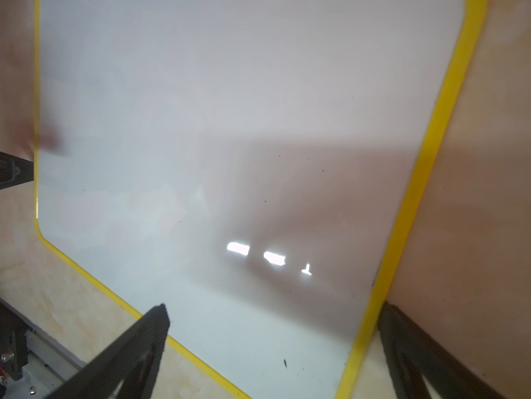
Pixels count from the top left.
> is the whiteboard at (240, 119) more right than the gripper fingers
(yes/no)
no
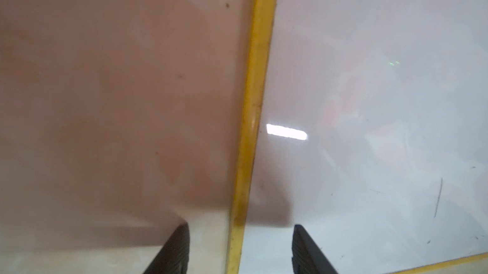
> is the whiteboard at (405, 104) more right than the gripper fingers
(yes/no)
yes
